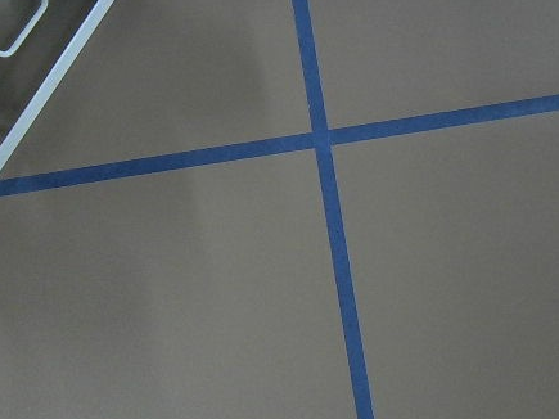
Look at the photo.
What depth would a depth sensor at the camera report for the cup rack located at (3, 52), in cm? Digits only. 38.4
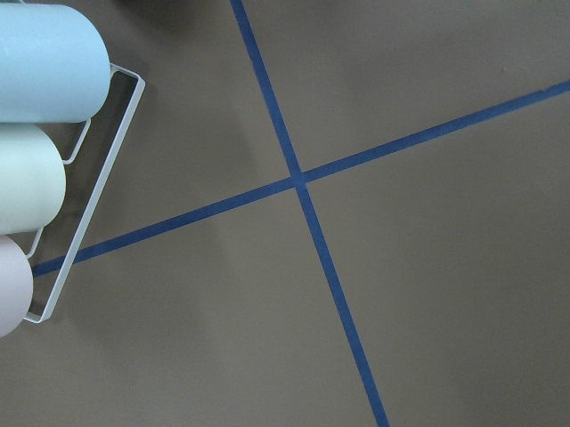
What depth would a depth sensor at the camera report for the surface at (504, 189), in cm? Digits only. 37.3
